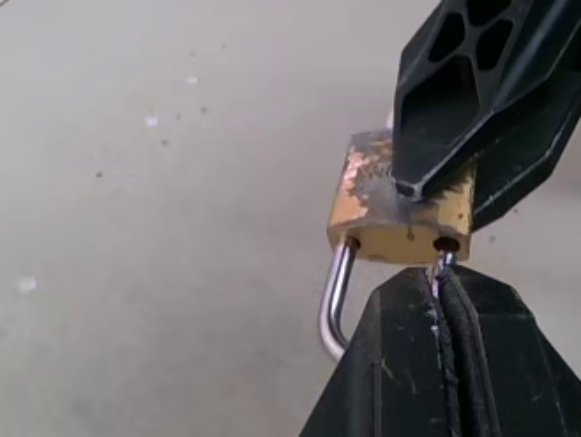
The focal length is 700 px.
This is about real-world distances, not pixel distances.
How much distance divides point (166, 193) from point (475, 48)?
0.16 meters

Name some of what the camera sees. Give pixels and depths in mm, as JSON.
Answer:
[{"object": "padlock", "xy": [398, 213], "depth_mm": 111}]

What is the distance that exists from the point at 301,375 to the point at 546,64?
0.380 feet

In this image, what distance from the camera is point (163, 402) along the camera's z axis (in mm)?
191

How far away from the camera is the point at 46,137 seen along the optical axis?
271 millimetres

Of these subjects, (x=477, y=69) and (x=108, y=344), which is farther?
(x=108, y=344)

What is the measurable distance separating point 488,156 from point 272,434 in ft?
0.33

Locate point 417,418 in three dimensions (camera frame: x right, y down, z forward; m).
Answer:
(0.012, 0.019, 0.064)

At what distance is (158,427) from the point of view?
0.18 meters

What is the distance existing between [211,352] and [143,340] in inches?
0.77

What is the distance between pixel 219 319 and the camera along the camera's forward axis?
0.21 m

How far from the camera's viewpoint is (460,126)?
113 millimetres

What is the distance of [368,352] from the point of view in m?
0.07

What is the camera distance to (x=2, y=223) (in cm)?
23.6

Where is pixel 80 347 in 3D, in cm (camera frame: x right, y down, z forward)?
(-5.9, 3.6, 20.3)

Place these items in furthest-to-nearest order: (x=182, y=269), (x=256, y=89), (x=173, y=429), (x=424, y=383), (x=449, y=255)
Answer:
(x=256, y=89)
(x=182, y=269)
(x=173, y=429)
(x=449, y=255)
(x=424, y=383)

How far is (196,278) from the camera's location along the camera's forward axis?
22.4 centimetres

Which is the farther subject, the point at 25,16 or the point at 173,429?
the point at 25,16
